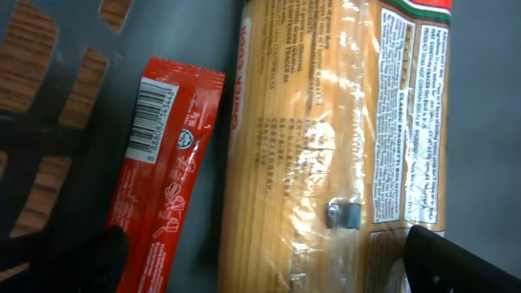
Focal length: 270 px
> Reading the photo right to left like a line of Arabic text, do you come to the barcode after or before the photo's centre? Answer in JSON.
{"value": "after"}
> To hold on to the slim red sachet near (180, 88) with a single half-width crop, which side should I cut away, right or left? Answer in JSON.
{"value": "right"}
> In a top-bottom mirrored copy of this photo, which side shows the slim red sachet near (180, 88), left or right? Answer in JSON.
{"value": "left"}
> Which vertical rule-of-thirds line is the barcode farther from: right or left? Answer in JSON.
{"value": "right"}
